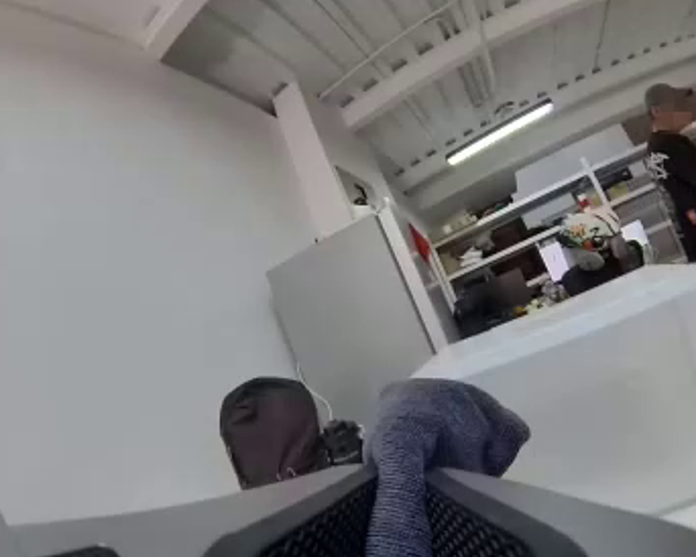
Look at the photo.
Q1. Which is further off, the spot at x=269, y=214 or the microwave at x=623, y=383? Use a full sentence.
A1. Of the spot at x=269, y=214 and the microwave at x=623, y=383, the one farther from the camera is the spot at x=269, y=214.

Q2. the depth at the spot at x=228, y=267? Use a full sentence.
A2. From the viewpoint of this photo, the spot at x=228, y=267 is 120 cm away.

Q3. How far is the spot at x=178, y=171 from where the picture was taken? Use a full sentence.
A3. The camera sees the spot at x=178, y=171 at a depth of 118 cm.

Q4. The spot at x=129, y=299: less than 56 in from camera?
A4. yes

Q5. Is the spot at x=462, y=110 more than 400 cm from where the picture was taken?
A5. no

